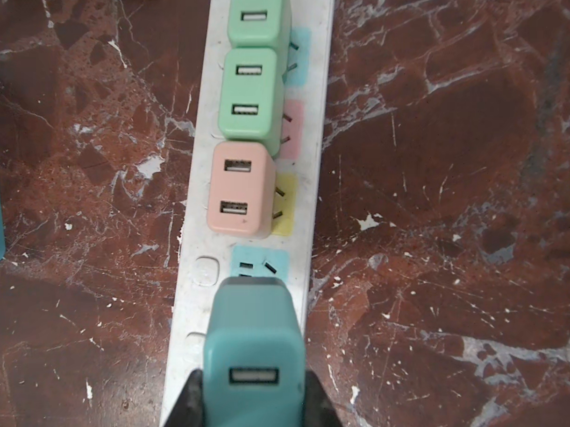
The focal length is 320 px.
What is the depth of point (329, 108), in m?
0.22
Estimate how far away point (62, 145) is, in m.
0.25
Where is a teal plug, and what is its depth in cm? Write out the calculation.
Position in the image: (255, 359)
Endpoints: (204, 379), (304, 380)
Size in the image = √((304 − 204)² + (380 − 379)²) = 100 px
Actual size ≈ 2.5 cm
Depth = focal length × actual size ÷ size in the image = 320 × 2.5 ÷ 100 = 8.0 cm
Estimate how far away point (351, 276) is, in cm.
20.3
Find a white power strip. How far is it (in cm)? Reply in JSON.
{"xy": [205, 248], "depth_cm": 19.1}
